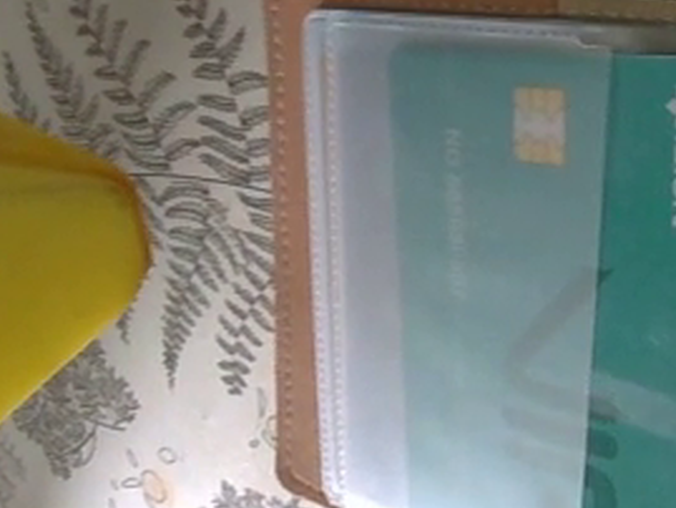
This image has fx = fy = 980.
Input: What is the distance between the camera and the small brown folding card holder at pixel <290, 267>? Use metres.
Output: about 0.190 metres
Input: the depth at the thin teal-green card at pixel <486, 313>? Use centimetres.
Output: about 15.3 centimetres
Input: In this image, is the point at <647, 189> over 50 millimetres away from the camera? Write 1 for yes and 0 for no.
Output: 1
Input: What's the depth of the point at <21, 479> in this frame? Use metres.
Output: about 0.310 metres
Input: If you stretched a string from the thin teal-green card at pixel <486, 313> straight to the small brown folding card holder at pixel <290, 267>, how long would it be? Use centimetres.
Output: about 5.0 centimetres
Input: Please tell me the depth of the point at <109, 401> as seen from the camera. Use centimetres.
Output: about 26.2 centimetres
